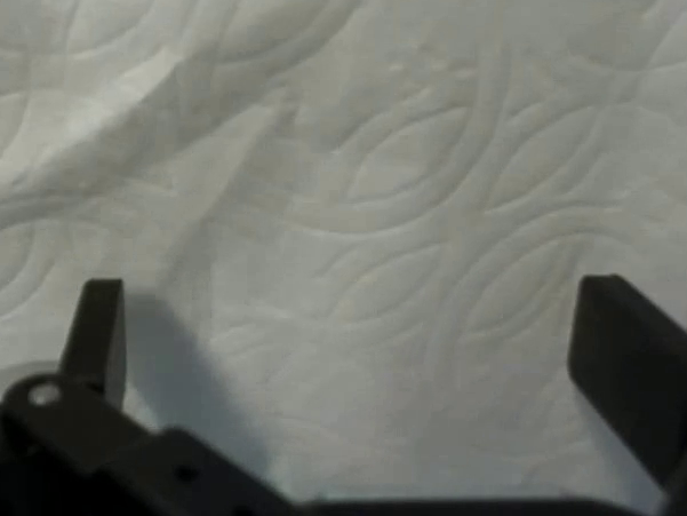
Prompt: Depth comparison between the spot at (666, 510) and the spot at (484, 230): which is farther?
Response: The spot at (484, 230).

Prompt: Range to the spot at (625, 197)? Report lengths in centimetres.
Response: Approximately 17.3 centimetres.

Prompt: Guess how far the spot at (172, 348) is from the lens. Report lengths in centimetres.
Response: Approximately 17.3 centimetres.

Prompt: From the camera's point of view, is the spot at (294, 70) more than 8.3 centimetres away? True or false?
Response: True.

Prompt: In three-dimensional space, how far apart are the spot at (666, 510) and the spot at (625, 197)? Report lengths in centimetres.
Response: Approximately 9.1 centimetres.

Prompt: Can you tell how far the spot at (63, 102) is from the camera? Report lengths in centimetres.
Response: Approximately 14.1 centimetres.

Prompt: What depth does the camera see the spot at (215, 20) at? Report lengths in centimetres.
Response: Approximately 13.9 centimetres.

